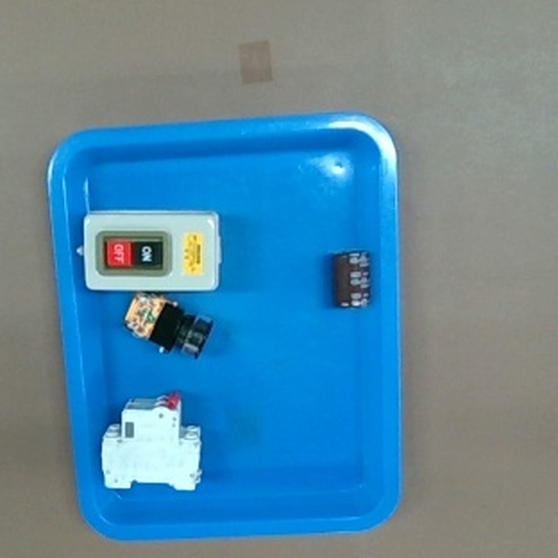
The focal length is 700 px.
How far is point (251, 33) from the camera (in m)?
0.529
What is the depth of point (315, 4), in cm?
52.3
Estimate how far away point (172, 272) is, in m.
0.515
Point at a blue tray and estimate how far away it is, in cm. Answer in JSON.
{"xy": [292, 392], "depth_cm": 58.2}
